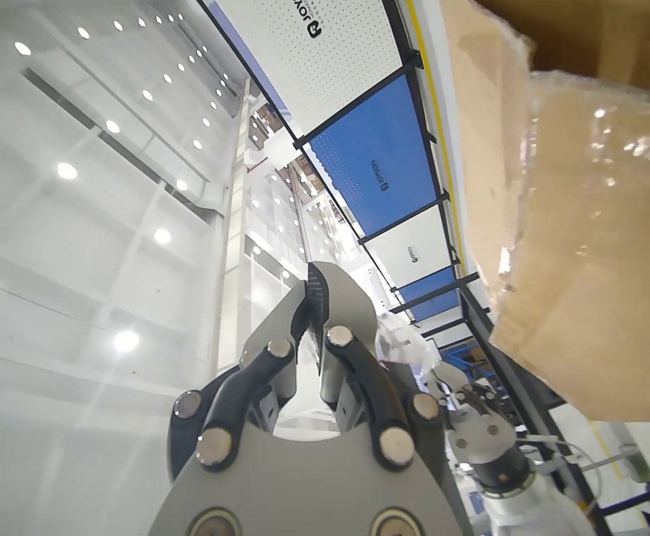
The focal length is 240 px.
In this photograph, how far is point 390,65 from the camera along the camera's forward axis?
5.948ft

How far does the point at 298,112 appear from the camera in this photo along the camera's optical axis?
1.990m

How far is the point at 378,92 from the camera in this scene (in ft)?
6.233

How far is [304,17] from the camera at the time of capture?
152.2 centimetres

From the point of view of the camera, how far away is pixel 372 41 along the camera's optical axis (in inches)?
66.11

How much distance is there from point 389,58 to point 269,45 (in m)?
0.912

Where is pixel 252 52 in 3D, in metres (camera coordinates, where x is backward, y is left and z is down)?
(-1.638, 0.469, -1.575)

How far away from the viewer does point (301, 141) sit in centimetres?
215.3

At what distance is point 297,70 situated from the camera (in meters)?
1.757

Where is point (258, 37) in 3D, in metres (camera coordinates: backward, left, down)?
(-1.577, 0.413, -1.631)

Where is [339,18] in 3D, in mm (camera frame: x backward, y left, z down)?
(-1550, -152, -1764)

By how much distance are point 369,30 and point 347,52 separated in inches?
8.26

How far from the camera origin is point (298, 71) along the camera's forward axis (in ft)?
5.794

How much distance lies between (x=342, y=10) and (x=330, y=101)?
580 mm

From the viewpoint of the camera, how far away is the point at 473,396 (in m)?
0.289

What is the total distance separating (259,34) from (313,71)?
434mm
